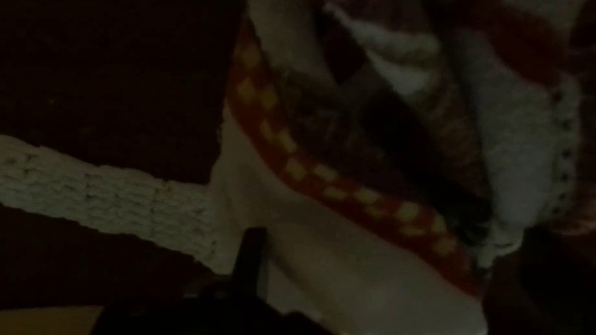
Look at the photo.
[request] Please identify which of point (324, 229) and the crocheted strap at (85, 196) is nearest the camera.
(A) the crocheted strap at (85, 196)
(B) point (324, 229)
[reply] (B)
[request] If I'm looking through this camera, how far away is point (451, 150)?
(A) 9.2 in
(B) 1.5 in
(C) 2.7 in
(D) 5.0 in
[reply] (D)
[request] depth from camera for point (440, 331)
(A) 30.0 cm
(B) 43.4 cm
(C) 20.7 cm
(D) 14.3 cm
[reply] (D)
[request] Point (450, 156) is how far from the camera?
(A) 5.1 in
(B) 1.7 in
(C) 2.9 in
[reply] (A)
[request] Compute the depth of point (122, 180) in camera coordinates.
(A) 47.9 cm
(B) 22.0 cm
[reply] (B)
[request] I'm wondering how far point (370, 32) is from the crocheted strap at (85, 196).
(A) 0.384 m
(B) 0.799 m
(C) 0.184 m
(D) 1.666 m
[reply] (C)
